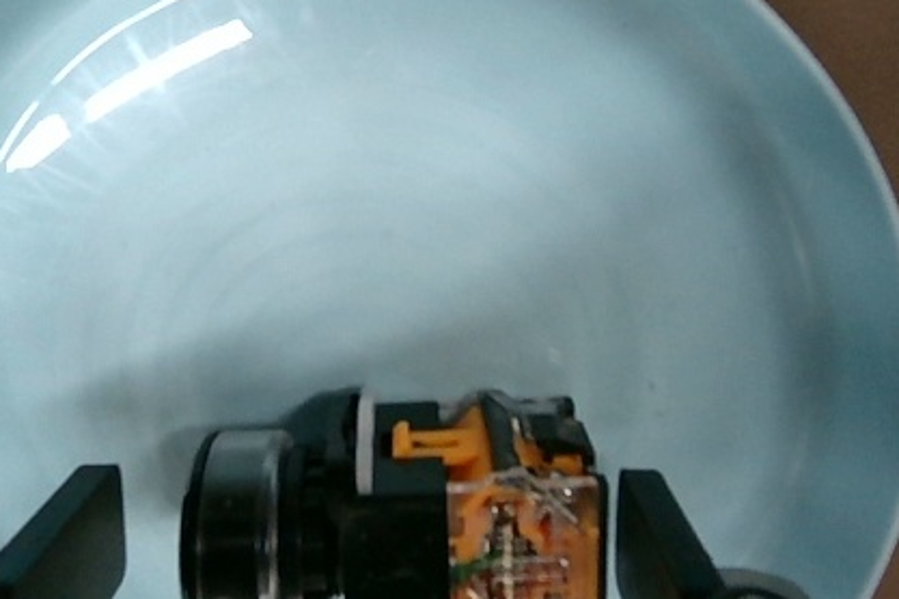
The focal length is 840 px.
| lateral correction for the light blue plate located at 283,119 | left |
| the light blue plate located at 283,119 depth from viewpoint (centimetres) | 14.1 |
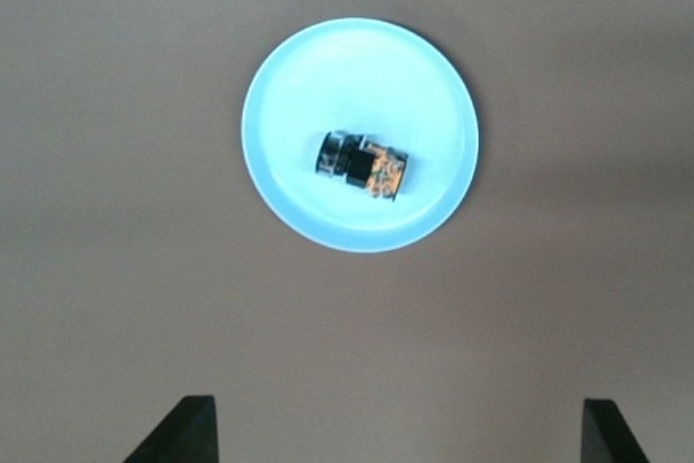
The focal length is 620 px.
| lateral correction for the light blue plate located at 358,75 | left |
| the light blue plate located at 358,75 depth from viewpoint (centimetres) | 48.0 |
